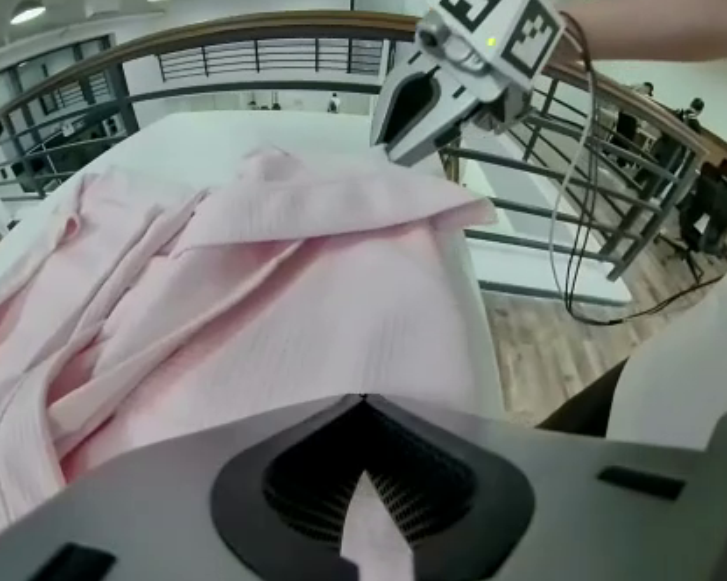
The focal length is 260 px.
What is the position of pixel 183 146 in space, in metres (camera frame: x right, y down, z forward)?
(-0.288, -0.226, 0.331)

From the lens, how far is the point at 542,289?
1.216 meters

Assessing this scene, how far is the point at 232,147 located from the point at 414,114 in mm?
274

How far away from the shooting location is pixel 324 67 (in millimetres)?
4861

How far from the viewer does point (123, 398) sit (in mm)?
110

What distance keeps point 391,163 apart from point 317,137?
0.759ft

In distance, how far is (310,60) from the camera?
4691mm

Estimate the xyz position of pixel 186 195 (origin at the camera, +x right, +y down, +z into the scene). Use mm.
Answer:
(-178, -94, 223)

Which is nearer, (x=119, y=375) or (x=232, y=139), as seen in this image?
(x=119, y=375)

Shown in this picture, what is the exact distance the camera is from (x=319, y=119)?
17.18 inches

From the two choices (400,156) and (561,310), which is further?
(561,310)

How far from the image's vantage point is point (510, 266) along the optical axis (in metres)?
1.277

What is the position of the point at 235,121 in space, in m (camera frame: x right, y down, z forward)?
(-0.246, -0.322, 0.414)

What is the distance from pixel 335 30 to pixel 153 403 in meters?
0.928

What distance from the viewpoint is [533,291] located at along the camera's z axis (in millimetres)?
1221

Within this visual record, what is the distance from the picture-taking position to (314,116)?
0.448m

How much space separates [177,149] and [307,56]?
675.5 cm

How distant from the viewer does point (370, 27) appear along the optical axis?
536mm

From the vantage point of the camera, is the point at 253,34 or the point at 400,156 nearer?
the point at 400,156

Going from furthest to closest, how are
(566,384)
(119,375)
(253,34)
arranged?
(566,384) → (253,34) → (119,375)

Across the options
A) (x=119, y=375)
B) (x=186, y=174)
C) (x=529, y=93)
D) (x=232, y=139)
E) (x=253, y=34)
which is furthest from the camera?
(x=253, y=34)

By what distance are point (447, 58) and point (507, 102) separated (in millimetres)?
60

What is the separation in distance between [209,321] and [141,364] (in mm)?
47
